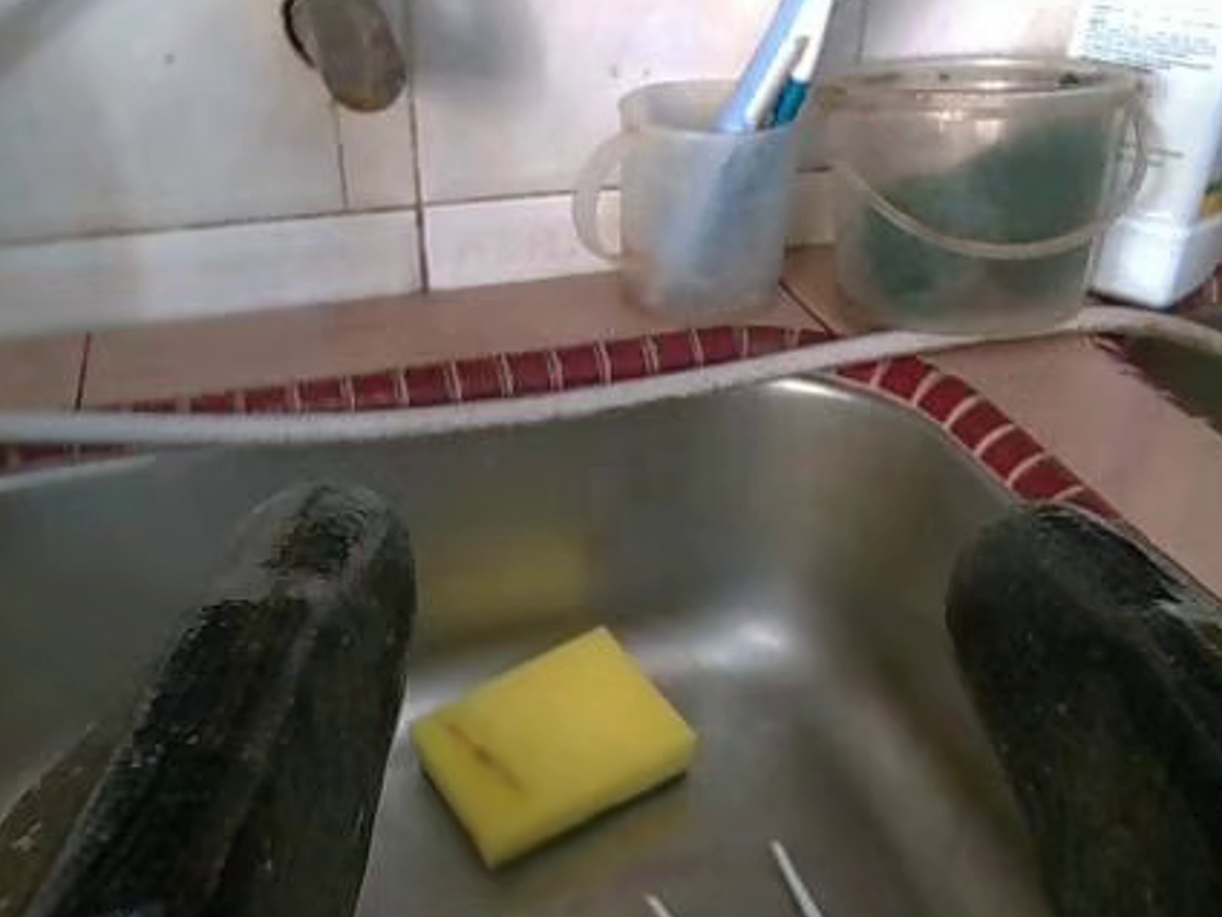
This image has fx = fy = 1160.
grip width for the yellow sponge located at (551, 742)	9.6 cm.
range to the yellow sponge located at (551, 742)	45.4 cm.
